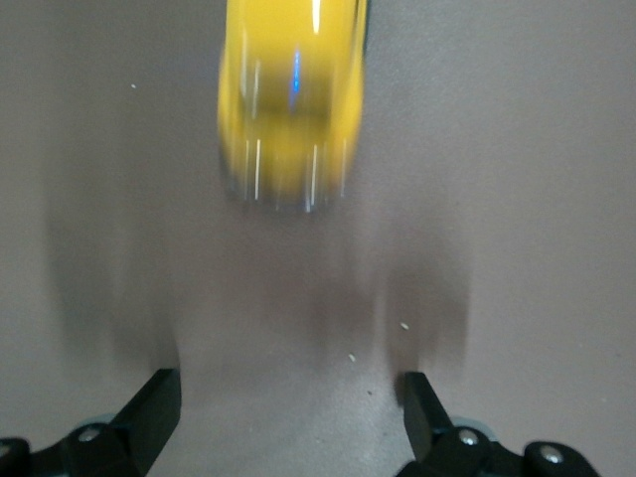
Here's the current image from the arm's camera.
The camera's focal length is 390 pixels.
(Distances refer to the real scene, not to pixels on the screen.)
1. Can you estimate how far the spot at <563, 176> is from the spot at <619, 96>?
approximately 34 millimetres
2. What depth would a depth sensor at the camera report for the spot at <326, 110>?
approximately 119 millimetres
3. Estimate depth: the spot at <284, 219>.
approximately 139 millimetres
